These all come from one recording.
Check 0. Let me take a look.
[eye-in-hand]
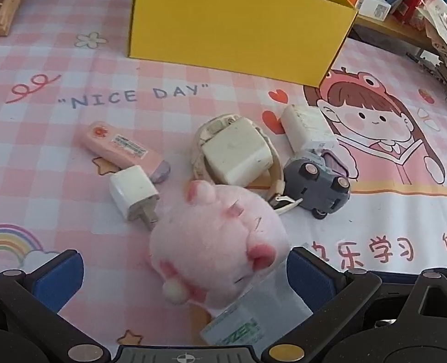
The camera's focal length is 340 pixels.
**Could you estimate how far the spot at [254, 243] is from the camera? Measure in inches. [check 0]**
Depth: 6 in.

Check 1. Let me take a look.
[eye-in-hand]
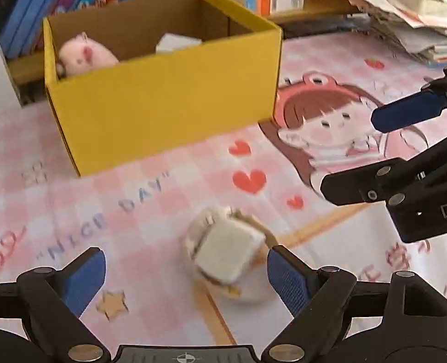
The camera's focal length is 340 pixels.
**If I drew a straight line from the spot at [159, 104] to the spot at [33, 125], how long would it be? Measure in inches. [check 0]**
Approximately 5 in.

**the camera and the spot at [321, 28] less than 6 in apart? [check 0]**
Nope

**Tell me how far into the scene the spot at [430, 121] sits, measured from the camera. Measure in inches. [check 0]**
The spot at [430, 121] sits about 19 in away.

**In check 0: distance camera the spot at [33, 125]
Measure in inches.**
I'd estimate 11 in.

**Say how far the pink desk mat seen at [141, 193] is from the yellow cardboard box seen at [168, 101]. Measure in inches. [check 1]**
Best guess: 4 in.

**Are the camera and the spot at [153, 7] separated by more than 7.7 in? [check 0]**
Yep

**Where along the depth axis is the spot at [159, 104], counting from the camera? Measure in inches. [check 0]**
Close to 13 in.

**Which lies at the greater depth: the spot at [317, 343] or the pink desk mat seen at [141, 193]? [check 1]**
The pink desk mat seen at [141, 193] is farther.

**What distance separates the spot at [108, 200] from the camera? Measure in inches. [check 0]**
Roughly 10 in from the viewpoint.

